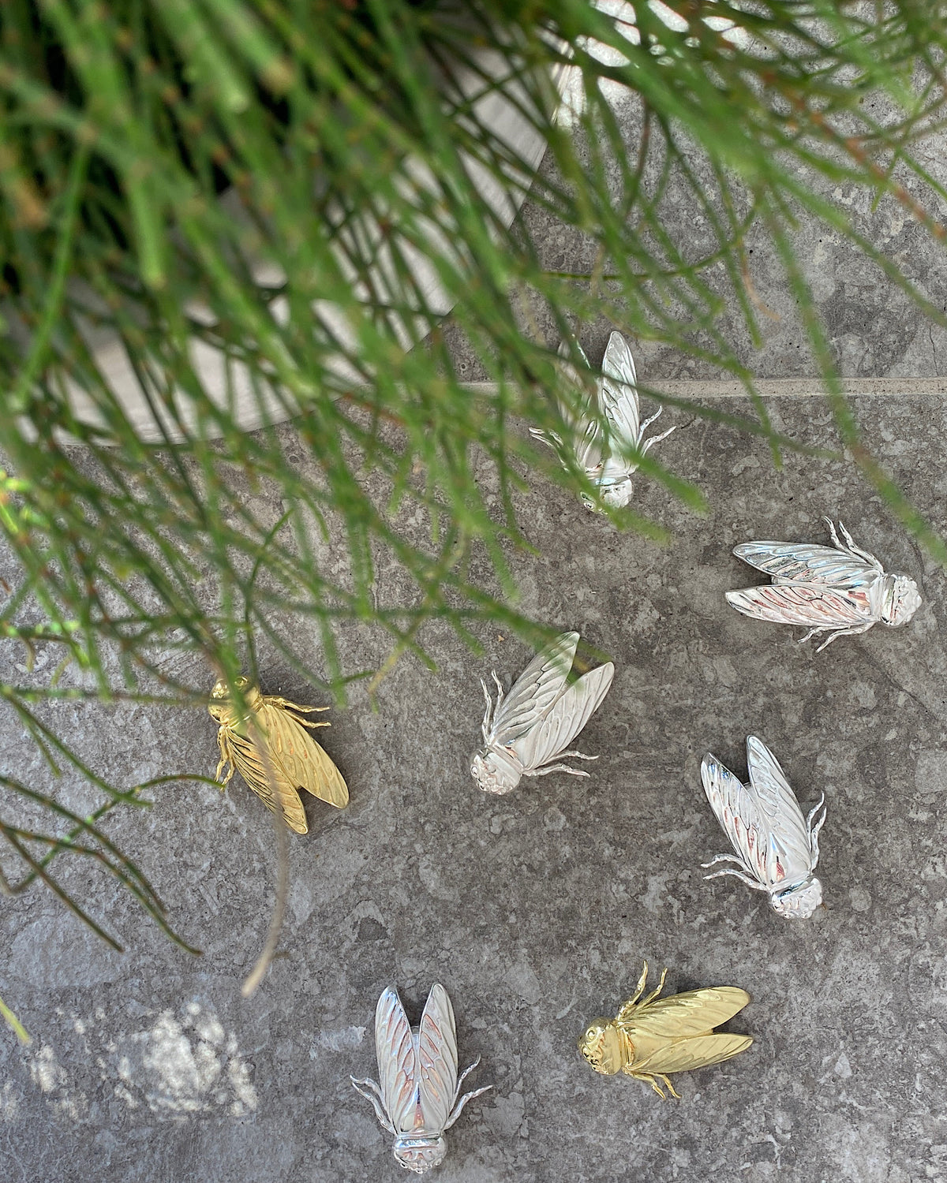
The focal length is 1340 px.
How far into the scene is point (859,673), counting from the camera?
45.7 cm
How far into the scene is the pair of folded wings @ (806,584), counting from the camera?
44.3 cm
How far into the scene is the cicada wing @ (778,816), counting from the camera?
44.6 cm
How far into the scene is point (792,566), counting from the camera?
44.8 cm
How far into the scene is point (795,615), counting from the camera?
45.0 cm
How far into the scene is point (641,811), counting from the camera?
46.1 cm
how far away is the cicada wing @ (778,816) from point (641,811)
4.6 cm
